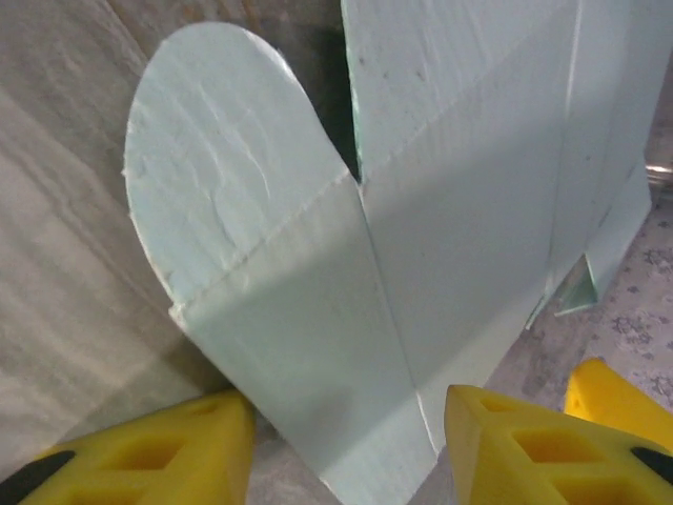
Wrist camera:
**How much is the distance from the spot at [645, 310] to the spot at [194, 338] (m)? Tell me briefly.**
Straight line: 0.670 meters.

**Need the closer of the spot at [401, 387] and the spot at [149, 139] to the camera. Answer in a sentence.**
It's the spot at [149, 139].

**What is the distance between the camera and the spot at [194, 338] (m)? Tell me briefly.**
Depth: 0.067 meters.

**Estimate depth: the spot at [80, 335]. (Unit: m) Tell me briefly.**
Roughly 0.063 meters from the viewpoint.

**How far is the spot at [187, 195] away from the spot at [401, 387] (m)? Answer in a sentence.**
I get 0.095 meters.

